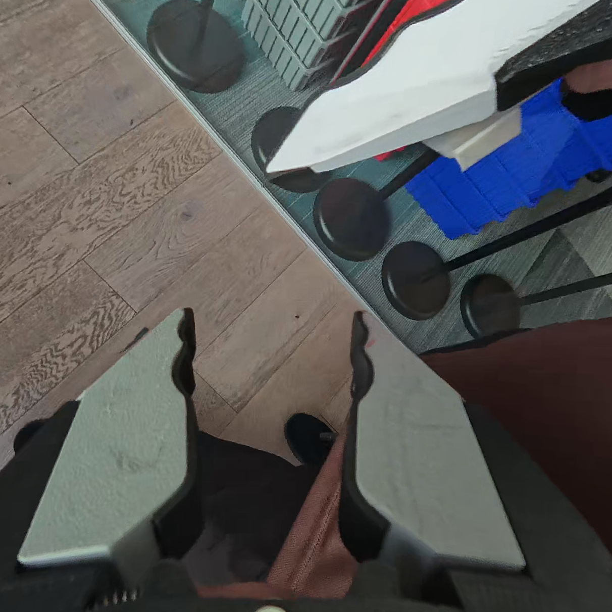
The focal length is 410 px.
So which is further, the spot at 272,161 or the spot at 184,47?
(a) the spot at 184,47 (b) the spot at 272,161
(a) the spot at 184,47
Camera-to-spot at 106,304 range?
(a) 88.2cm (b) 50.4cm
(a) 88.2cm
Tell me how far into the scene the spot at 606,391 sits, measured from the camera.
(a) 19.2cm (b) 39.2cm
(a) 19.2cm
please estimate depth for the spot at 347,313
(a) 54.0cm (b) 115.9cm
(b) 115.9cm
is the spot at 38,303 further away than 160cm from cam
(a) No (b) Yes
(a) No
